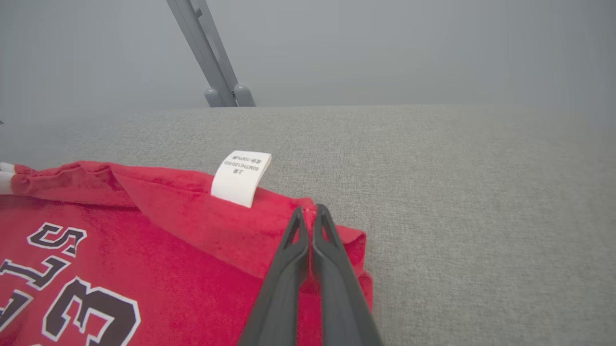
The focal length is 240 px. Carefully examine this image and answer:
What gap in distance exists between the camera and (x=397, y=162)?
220mm

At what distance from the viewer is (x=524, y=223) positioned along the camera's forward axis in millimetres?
170

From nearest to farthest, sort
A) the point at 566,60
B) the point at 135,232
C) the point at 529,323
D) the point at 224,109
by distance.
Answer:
the point at 529,323 → the point at 135,232 → the point at 224,109 → the point at 566,60

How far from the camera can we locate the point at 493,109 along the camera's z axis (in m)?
0.270

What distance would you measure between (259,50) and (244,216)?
19.44 inches

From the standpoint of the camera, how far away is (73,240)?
6.86 inches

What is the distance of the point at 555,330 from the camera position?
0.416 ft

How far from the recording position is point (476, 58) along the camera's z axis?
441 millimetres

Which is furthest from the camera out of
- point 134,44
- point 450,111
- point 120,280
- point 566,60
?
point 134,44

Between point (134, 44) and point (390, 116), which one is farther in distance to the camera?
point (134, 44)

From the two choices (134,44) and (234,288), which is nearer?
(234,288)

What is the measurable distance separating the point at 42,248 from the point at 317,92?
524mm

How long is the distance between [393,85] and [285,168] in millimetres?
408

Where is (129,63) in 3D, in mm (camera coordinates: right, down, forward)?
(-444, -276, 578)

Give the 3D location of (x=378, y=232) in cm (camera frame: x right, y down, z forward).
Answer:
(5.2, 4.4, 17.4)

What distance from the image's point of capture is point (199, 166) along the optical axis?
237 mm

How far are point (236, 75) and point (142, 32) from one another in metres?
0.215

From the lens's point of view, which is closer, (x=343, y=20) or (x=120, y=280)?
(x=120, y=280)

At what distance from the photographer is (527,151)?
21.8 centimetres

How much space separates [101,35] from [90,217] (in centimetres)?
58.2

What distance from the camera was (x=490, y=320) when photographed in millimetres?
134

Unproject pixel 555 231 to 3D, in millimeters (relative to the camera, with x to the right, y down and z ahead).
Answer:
(179, 42, 165)

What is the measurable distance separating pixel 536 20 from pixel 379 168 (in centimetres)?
43.4
